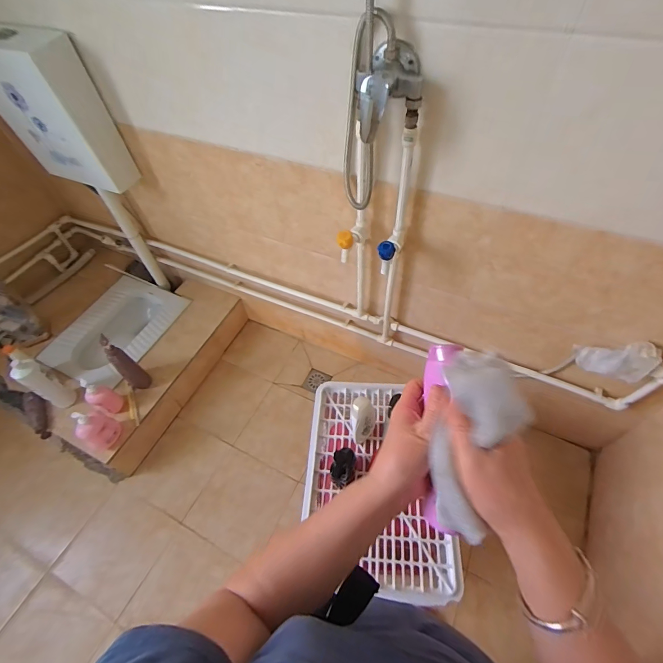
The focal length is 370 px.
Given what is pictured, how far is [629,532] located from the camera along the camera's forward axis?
1022 millimetres

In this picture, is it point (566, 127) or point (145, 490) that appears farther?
point (145, 490)

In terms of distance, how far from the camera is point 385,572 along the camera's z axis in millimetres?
782

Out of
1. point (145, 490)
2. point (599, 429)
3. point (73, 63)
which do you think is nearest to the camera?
point (73, 63)

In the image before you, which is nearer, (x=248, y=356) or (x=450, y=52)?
(x=450, y=52)

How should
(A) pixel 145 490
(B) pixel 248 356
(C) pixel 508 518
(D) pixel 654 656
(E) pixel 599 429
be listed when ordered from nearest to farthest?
(C) pixel 508 518 → (D) pixel 654 656 → (E) pixel 599 429 → (A) pixel 145 490 → (B) pixel 248 356

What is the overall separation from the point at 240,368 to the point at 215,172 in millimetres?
893

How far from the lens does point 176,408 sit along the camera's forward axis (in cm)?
157.3

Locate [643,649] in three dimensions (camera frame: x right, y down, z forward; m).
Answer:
(0.682, 0.694, 0.800)

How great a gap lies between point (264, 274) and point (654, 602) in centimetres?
146.1

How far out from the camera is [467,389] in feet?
0.88

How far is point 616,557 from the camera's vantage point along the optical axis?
3.425ft

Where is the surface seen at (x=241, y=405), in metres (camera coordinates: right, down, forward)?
(-0.389, 0.321, 1.581)

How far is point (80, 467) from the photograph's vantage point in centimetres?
159.8

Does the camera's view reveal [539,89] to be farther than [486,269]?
No

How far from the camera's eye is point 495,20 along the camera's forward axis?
0.58 metres

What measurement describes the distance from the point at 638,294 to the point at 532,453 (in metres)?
0.85

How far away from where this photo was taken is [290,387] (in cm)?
162.3

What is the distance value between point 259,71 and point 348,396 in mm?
815

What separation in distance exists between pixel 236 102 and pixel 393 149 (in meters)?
0.42

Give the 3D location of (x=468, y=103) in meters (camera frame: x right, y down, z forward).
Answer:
(0.254, -0.422, 0.677)

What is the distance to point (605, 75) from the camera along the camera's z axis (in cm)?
60.4

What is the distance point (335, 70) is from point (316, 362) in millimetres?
1174
